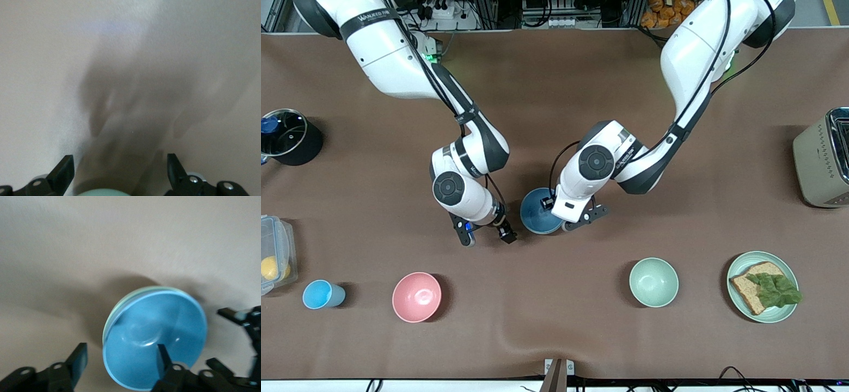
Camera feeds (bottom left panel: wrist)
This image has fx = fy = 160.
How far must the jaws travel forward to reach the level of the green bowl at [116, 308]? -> approx. 0.011 meters
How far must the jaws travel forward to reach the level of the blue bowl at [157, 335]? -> approx. 0.077 meters
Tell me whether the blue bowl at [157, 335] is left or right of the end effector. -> right
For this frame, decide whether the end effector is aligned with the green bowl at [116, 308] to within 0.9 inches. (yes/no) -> no
